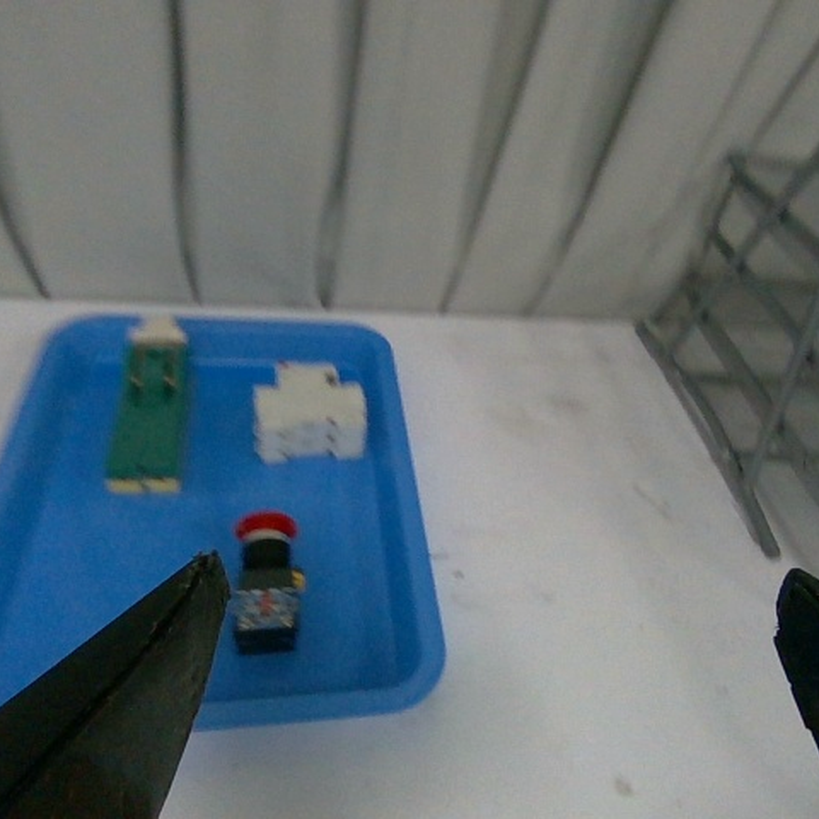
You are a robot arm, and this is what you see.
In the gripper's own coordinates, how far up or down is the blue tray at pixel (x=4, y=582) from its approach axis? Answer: Down 0.205 m.
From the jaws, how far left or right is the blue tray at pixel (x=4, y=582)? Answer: Left 0.252 m.
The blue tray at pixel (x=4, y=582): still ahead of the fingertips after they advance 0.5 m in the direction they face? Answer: No.
